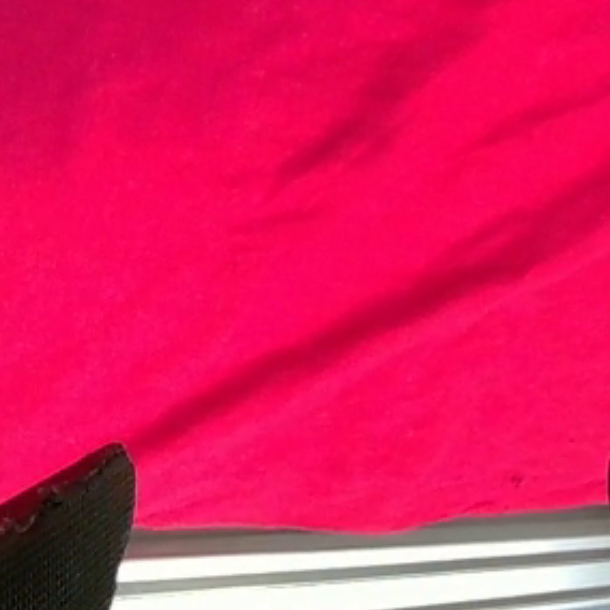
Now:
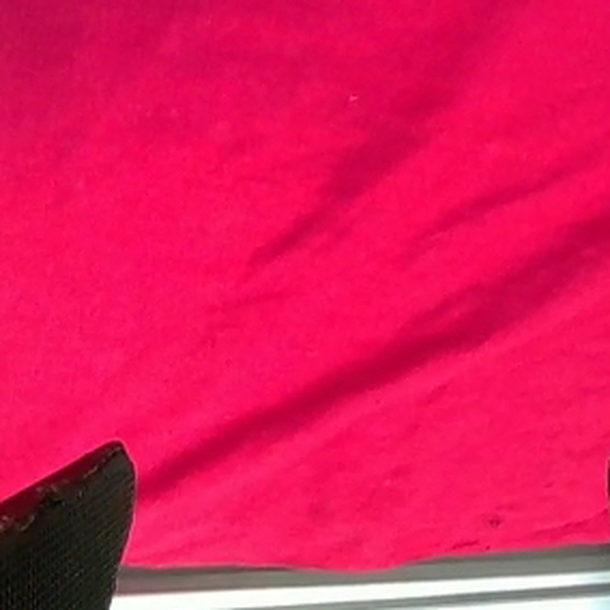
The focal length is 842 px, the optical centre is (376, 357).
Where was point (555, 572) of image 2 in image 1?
[570, 535]
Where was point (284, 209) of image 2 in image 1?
[320, 112]
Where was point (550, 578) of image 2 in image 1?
[566, 542]
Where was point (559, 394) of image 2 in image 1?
[592, 338]
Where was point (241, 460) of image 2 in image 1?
[258, 406]
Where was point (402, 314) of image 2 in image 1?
[439, 242]
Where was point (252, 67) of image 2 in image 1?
out of view
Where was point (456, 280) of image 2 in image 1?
[498, 204]
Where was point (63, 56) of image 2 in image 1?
out of view
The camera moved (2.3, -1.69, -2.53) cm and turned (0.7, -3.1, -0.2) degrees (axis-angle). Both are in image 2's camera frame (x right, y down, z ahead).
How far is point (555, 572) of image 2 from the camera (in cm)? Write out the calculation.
Match in image 1: (570, 535)
Lens distortion: small
With the camera's turn undone = (570, 535) rotated by (-0.7, 3.1, 0.2) degrees = (619, 549)
Shift in x = 619 - 555 = 64 px
Pixels from centre = 619 - 376 = 243 px
Depth = (focal length × move right - pixels from centre × move ahead) / shift = (842 × 2.3 - 243 × (-2.53)) / 64 = (1936.6 - (-614.79)) / 64 = 2551.39 / 64 = 39.9 cm
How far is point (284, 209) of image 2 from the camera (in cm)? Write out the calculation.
Match in image 1: (320, 112)
Lens distortion: small
With the camera's turn undone = (320, 112) rotated by (-0.7, 3.1, 0.2) degrees = (367, 124)
Shift in y = 124 - 209 = -85 px
Pixels from centre = 124 - 357 = -233 px
Depth = (focal length × move down - pixels from centre × move ahead) / shift = (842 × (-1.69) - (-233) × (-2.53)) / (-85) = (-1422.98 - 589.49) / (-85) = -2012.47 / (-85) = 23.7 cm
